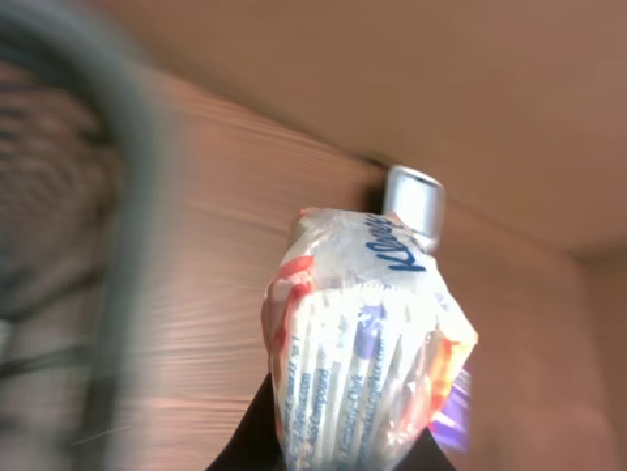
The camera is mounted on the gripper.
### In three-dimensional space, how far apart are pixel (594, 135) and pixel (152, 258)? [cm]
My estimate is 63.4 cm.

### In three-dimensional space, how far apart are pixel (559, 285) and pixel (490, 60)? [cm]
My estimate is 71.2 cm.

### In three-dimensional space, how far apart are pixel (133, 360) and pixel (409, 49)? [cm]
My estimate is 44.8 cm.

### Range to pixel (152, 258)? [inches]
It's 17.7 in away.

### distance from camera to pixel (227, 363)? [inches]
Roughly 18.4 in from the viewpoint.

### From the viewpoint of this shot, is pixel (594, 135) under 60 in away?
Yep.

